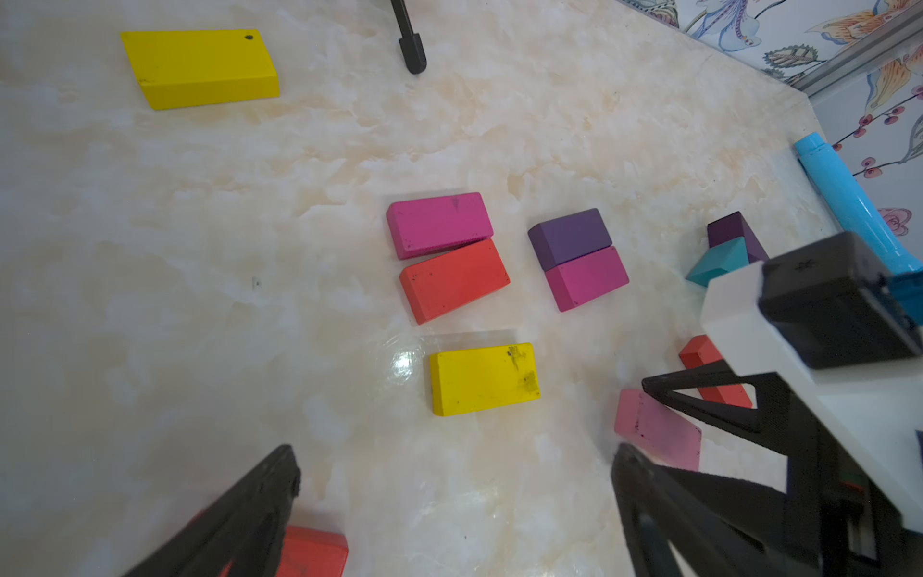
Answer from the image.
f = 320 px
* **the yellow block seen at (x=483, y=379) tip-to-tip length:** 6 centimetres
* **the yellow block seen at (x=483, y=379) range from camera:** 17 centimetres
